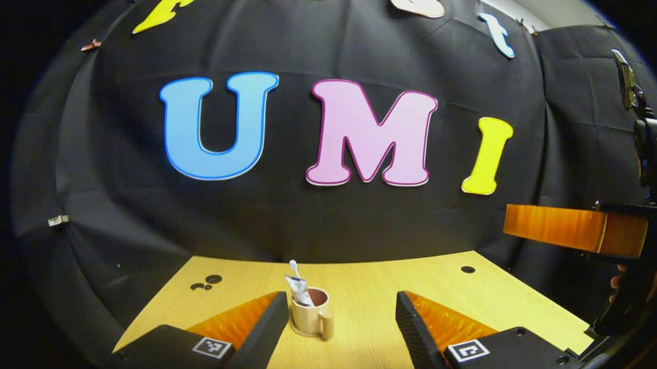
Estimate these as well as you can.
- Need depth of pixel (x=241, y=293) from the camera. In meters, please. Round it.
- 0.52 m.
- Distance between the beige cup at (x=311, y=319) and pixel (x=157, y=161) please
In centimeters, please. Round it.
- 62 cm.
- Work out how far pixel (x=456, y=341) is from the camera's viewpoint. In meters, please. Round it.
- 0.07 m.
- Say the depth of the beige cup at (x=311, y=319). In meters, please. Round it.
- 0.37 m.
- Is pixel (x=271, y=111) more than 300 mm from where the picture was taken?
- Yes.
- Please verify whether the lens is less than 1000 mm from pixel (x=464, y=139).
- Yes.
